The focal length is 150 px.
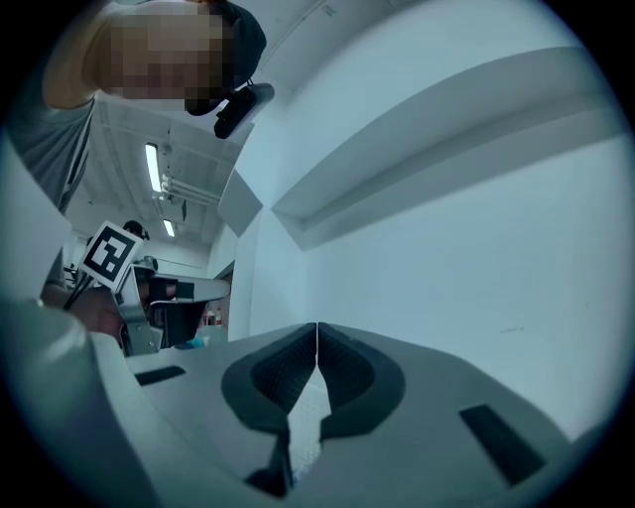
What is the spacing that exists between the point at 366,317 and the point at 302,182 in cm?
41.9

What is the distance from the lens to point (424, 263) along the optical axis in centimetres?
26.9

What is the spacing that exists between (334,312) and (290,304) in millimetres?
176

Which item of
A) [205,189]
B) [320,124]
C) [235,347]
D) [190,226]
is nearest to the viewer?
[235,347]

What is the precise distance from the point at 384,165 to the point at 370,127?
0.13 meters

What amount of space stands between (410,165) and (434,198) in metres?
0.12

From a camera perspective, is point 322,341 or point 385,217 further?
point 385,217

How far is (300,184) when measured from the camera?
0.44 meters

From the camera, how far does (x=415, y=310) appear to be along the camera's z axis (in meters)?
0.26

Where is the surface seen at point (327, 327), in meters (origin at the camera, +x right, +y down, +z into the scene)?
(0.007, 0.053, 0.098)

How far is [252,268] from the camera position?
47.9cm

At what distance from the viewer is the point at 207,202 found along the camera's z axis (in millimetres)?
2367

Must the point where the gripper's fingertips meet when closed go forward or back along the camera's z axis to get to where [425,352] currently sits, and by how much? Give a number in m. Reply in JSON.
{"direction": "back", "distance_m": 0.047}

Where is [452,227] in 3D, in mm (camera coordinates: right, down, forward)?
(268, -47, 235)

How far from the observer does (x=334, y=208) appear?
504 mm

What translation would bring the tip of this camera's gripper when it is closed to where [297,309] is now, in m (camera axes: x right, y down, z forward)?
(-0.066, 0.157, 0.418)

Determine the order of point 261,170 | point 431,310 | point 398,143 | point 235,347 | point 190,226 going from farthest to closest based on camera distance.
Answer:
point 190,226 → point 261,170 → point 398,143 → point 431,310 → point 235,347

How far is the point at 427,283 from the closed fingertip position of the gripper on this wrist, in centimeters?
27.1

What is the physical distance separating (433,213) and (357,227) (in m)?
0.20

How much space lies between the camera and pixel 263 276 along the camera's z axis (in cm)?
47.7

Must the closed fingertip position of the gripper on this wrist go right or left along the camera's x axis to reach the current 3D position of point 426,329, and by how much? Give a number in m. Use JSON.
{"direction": "right", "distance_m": 0.220}

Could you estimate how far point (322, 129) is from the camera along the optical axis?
0.39m

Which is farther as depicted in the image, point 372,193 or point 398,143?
point 372,193

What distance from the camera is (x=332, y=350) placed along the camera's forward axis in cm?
8.7

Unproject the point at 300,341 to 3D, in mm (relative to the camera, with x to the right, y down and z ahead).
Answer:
(-11, 58, 88)

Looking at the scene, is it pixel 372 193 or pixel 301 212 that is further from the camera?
pixel 301 212

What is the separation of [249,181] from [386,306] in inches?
24.54
